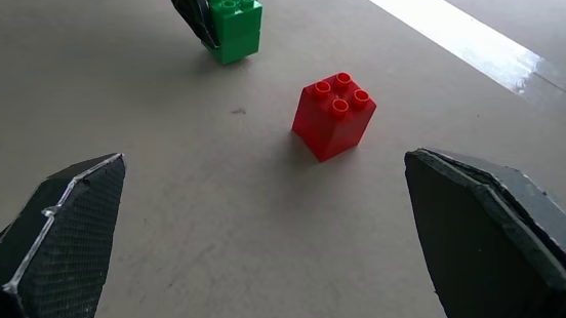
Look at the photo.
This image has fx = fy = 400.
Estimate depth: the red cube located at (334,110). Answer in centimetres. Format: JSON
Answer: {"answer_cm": 21.7}
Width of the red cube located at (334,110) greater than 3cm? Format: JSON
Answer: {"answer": true}
